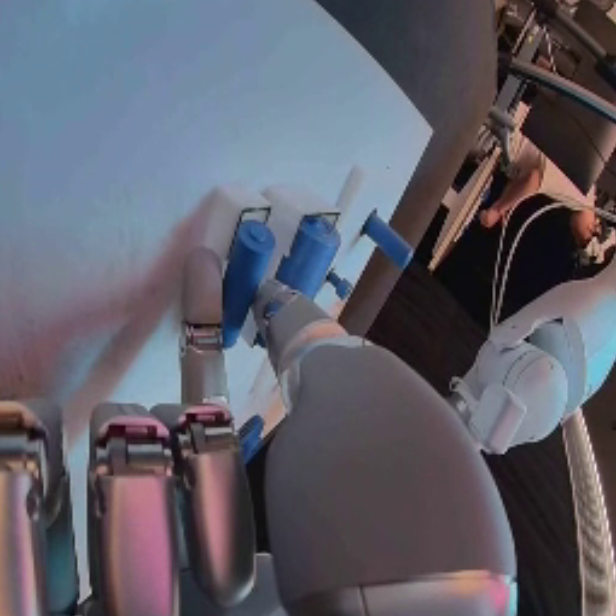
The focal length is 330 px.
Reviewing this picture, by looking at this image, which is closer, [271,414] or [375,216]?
[375,216]

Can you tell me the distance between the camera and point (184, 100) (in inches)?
3.32

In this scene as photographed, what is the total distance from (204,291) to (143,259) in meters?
0.023

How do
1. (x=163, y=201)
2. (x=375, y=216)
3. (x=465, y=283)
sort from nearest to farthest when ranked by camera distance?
1. (x=163, y=201)
2. (x=375, y=216)
3. (x=465, y=283)

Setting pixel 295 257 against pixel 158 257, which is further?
pixel 295 257

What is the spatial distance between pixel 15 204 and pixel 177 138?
0.049 metres

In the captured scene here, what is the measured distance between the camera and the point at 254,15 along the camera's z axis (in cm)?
8.8

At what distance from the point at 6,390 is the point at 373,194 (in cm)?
25.3

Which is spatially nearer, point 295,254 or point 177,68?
point 177,68

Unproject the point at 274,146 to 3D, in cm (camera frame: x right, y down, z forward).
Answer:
(-1.3, -5.4, 13.0)

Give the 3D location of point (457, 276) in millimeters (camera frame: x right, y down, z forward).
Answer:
(1188, -221, 2484)

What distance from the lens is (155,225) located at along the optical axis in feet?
0.324

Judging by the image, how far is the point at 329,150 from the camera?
169 mm

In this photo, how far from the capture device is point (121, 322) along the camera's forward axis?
106 millimetres

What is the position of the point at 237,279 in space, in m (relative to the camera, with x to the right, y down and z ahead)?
(-0.026, -0.009, 0.119)

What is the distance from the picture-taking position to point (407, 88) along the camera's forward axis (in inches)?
8.35

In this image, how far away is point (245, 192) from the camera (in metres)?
0.124

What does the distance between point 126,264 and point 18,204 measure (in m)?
0.042

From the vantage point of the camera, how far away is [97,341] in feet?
0.326

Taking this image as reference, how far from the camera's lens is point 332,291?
0.294m

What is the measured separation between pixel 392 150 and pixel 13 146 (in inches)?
9.61

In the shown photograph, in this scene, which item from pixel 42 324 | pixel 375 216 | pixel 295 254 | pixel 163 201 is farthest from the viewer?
pixel 375 216

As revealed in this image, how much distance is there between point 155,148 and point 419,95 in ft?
0.739
